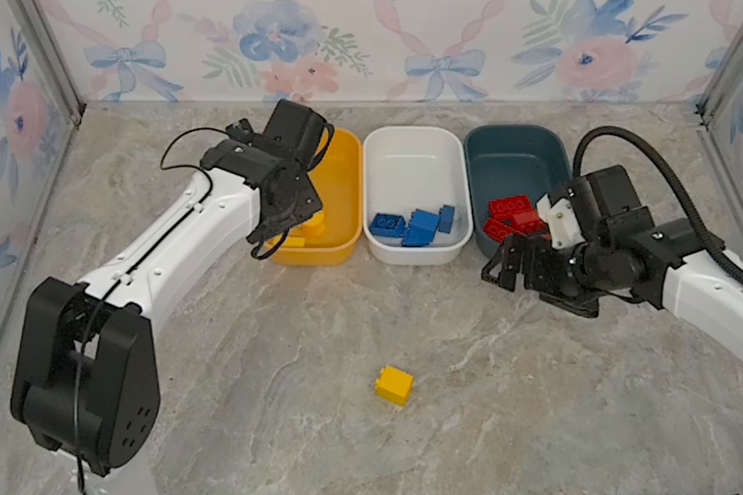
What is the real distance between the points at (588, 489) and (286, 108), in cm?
59.4
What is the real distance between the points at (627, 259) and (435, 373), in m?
0.381
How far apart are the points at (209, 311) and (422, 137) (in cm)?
43.9
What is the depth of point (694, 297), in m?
0.572
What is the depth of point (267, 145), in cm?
70.7
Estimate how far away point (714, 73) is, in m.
1.209
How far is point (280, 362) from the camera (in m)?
0.920
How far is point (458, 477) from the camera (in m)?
0.830
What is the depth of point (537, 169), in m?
1.121
